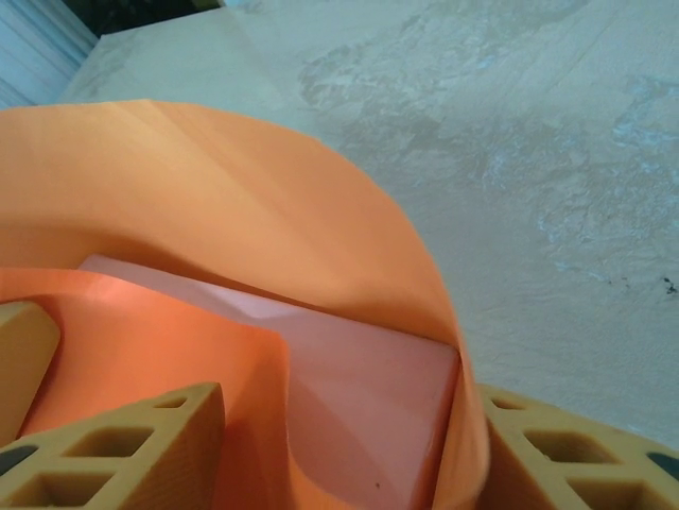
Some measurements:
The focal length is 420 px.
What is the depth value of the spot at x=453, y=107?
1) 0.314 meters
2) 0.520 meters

1

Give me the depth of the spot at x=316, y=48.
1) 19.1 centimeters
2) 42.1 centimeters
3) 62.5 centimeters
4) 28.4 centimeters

2

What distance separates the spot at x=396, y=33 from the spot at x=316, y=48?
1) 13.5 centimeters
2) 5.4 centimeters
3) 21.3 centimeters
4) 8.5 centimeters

4

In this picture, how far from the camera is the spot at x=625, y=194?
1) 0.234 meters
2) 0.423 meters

1

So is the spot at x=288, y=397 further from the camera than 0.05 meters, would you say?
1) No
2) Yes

2

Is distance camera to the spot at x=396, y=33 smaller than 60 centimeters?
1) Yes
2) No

1

